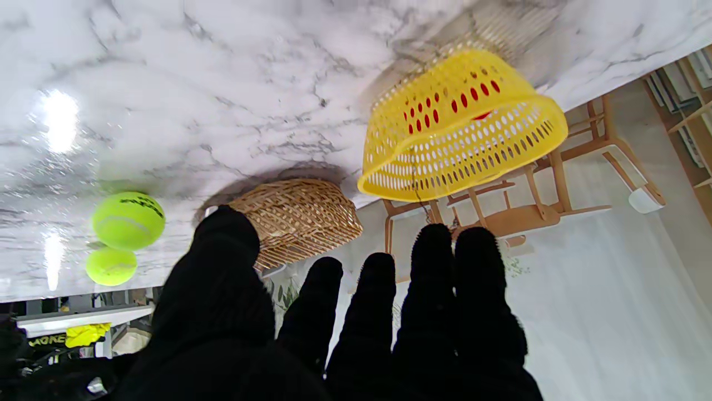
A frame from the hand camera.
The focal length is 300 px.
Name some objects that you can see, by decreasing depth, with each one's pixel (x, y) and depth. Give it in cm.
1. green plant: [286, 296], 107.0 cm
2. wooden chair: [394, 212], 85.3 cm
3. wooden chair: [503, 184], 70.2 cm
4. wooden chair: [509, 222], 67.9 cm
5. green plant: [513, 268], 65.2 cm
6. wooden chair: [605, 141], 62.6 cm
7. tennis ball: [107, 266], 45.8 cm
8. brown wicker basket: [293, 220], 36.1 cm
9. tennis ball: [126, 221], 30.7 cm
10. yellow plastic basket: [469, 119], 19.4 cm

